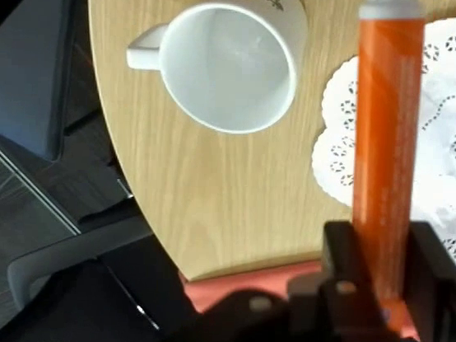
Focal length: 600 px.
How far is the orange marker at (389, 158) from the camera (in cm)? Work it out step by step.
Physical size ≈ 1.4 cm
Edges: (355, 157), (414, 159)
Size in the image = √((414 − 355)² + (159 − 157)²) = 59 px
Distance from the camera = focal length × physical size / size in the image = 600 × 1.4 / 59 = 14.2 cm
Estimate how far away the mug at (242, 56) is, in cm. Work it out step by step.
Physical size ≈ 10.9 cm
Edges: (173, 99), (305, 19)
Size in the image = √((305 − 173)² + (99 − 19)²) = 154 px
Distance from the camera = focal length × physical size / size in the image = 600 × 10.9 / 154 = 42.5 cm
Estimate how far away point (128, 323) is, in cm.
122.5
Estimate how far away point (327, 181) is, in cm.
53.1
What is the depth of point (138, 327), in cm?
125.1
